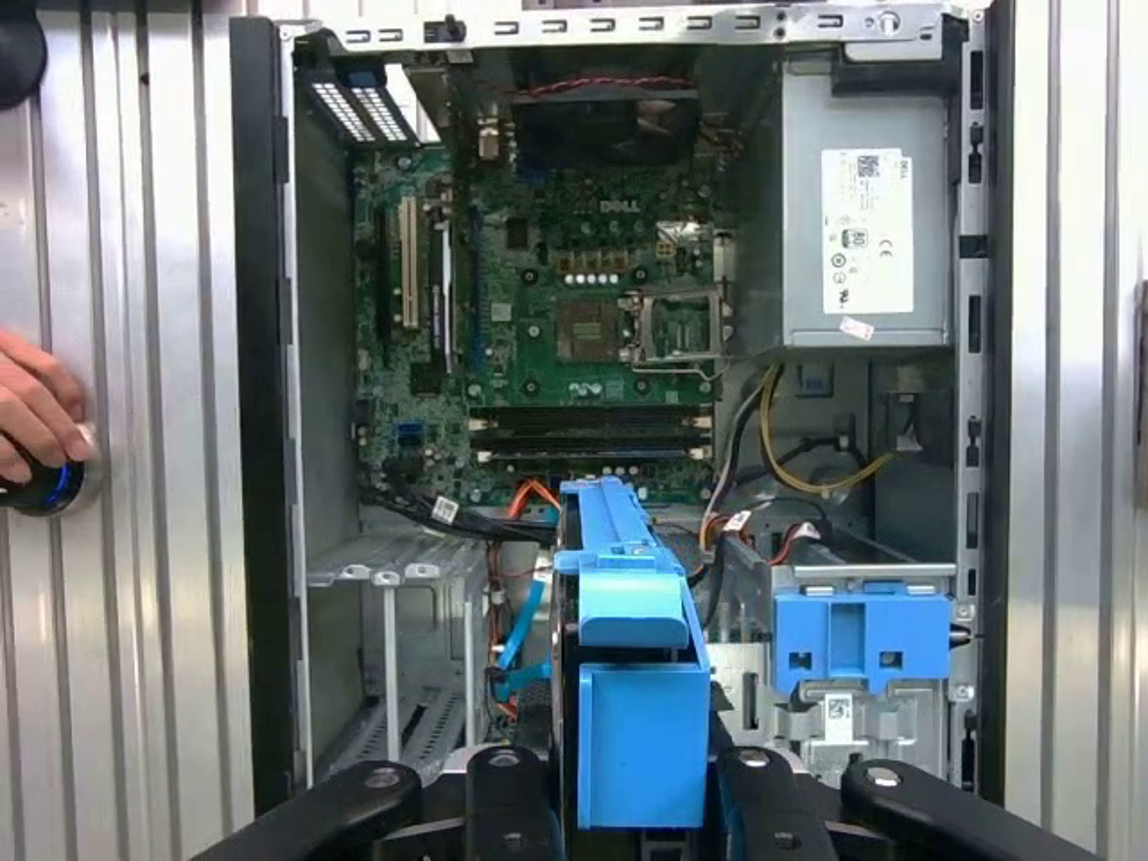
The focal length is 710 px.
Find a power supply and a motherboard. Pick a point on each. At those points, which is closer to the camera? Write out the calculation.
Power supply: pixel (869, 214), depth ≈ 33.7 cm
Motherboard: pixel (555, 304), depth ≈ 48.0 cm
Comparison: 33.7 < 48.0
Closer to the camera: power supply
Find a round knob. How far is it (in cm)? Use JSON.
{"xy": [42, 488], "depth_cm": 47.4}
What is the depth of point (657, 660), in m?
0.11
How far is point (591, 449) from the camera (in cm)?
47.4
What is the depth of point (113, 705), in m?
0.52
